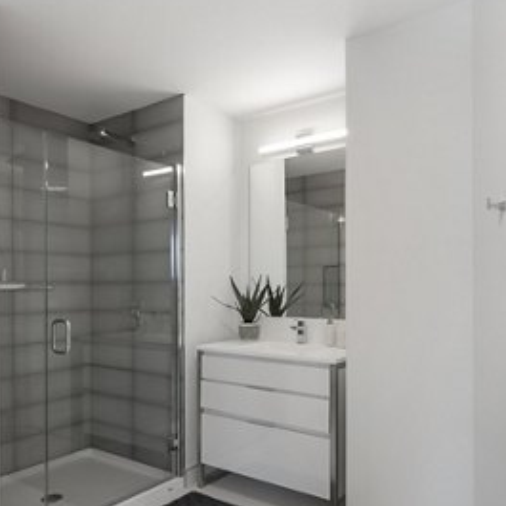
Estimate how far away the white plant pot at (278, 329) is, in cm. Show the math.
Edge pixels: (259, 333), (296, 333)
Actual size: about 24.5 cm
Size in the image = 296 - 259 = 37 px
Focal length: about 450 px
Distance = focal length * actual size / size in the image = 450 * 24.5 / 37 = 298.0 cm
